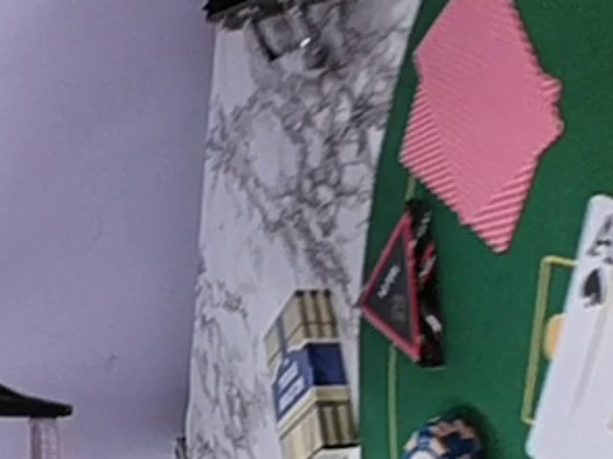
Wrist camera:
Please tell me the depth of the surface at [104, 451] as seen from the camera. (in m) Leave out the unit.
0.782
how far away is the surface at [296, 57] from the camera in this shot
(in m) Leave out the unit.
0.428
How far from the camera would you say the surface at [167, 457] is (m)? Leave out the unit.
0.808
